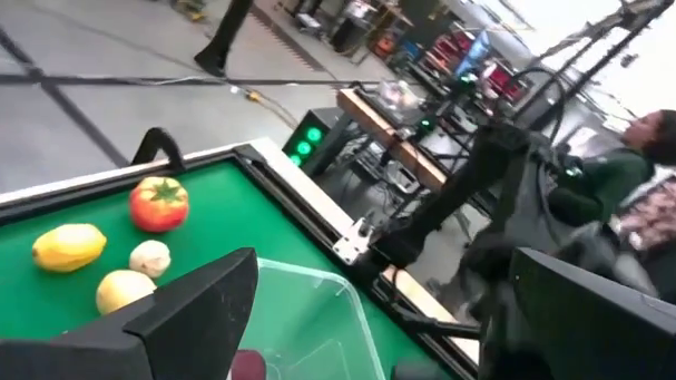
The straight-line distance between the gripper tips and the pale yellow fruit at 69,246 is 44 centimetres.
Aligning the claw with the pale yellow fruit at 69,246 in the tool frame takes 33 centimetres to the left and 12 centimetres down.
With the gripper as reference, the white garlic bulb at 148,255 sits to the left.
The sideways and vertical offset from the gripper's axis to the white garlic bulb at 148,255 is 27 centimetres to the left and 16 centimetres down.
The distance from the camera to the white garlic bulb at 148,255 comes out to 45 centimetres.
